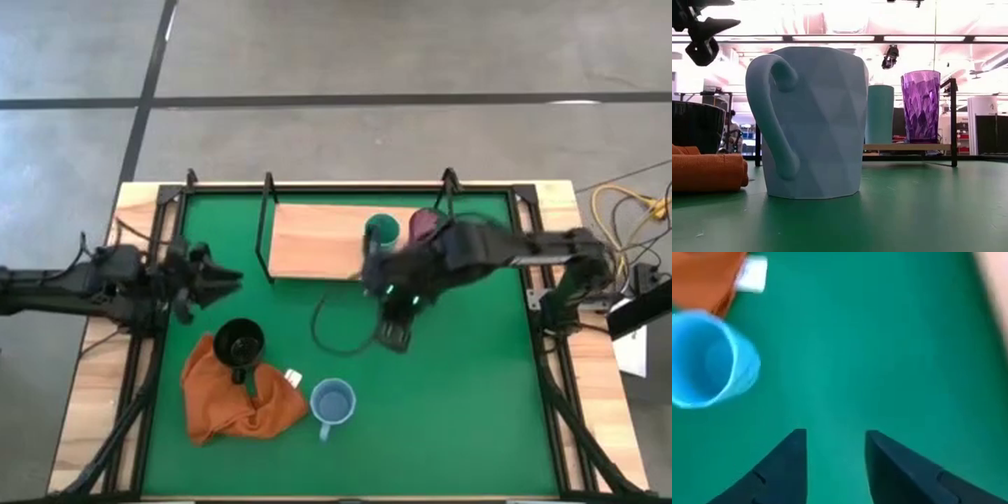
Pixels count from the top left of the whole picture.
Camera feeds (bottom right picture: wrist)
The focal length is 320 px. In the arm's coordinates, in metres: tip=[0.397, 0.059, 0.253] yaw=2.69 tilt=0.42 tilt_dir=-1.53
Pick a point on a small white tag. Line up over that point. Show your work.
Small white tag: pixel (751, 274)
Going straight down, the gripper lands at: (872, 408)
Offset right in the picture ≈ -0.145 m
Offset up in the picture ≈ 0.163 m
Picture right, in the arm's axes = (cos(yaw), sin(yaw)) = (cos(2.69), sin(2.69)) = (-0.900, 0.436)
Picture up, in the arm's axes = (-sin(yaw), cos(yaw)) = (-0.436, -0.900)
Move = offset right · picture right + offset up · picture up = -0.145 · (-0.900, 0.436) + 0.163 · (-0.436, -0.900) = (0.059, -0.210) m
New position = tip + move = (0.397, 0.059) + (0.059, -0.210) = (0.456, -0.151) m
Length of the move = √(0.059² + (-0.210)²) = 0.218 m
Lined up to begin with (within 0.02 m)? 0.218 ≥ 0.02, so no
